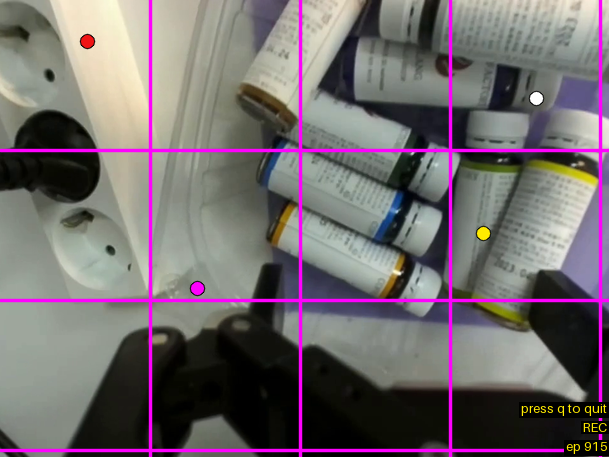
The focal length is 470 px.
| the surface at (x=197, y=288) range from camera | 0.254 m |
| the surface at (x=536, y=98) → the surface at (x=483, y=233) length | 0.051 m |
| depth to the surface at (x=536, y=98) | 0.160 m |
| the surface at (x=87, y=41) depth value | 0.194 m |
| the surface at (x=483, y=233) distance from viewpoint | 0.173 m |
